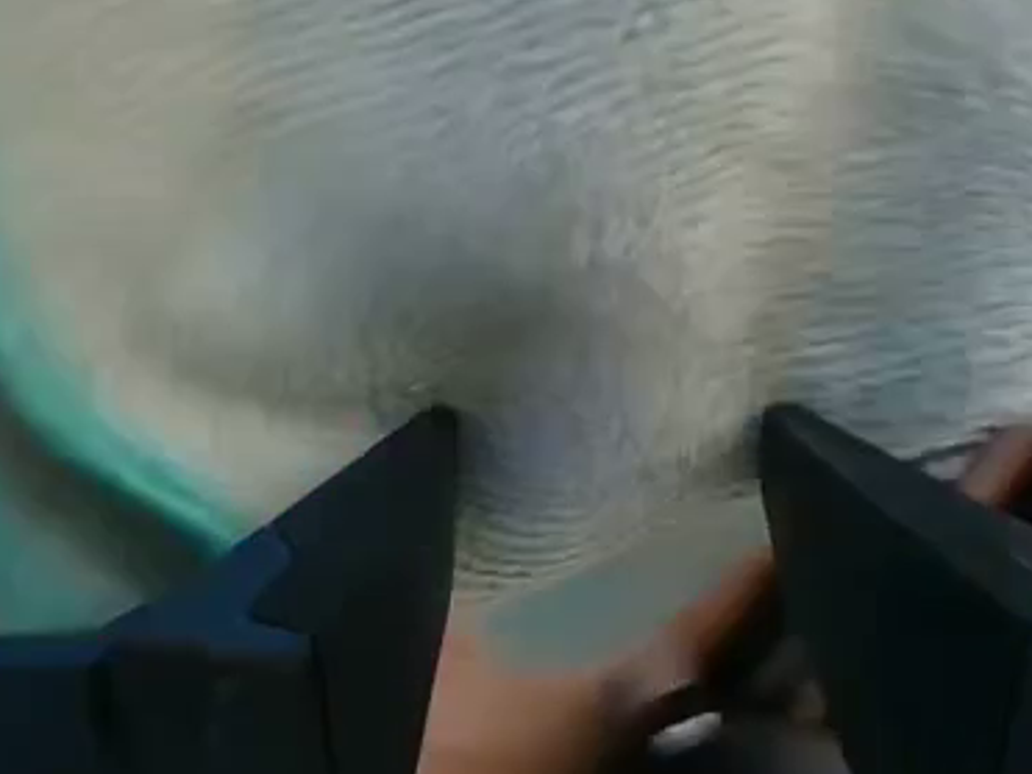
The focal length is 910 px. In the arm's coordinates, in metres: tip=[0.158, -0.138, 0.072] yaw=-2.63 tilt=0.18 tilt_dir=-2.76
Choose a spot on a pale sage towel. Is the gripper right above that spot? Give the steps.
Pale sage towel: pixel (591, 444)
Going straight down, the gripper lands at: (603, 412)
Gap right in the image ≈ -0.002 m
Gap up in the image ≈ -0.005 m
Image right, in the arm's axes = (cos(yaw), sin(yaw)) = (cos(-2.63), sin(-2.63)) = (-0.872, -0.490)
Image up, in the arm's axes = (-sin(yaw), cos(yaw)) = (0.490, -0.872)
Move = gap right * image right + gap up * image up = -0.002 * (-0.872, -0.490) + (-0.005) * (0.490, -0.872) = (-0.001, 0.005) m
New position = tip + move = (0.158, -0.138) + (-0.001, 0.005) = (0.157, -0.133) m
Length of the move = sqrt((-0.001)^2 + 0.005^2) = 0.005 m
Lined up (within 0.02 m)? 0.005 < 0.02, so yes
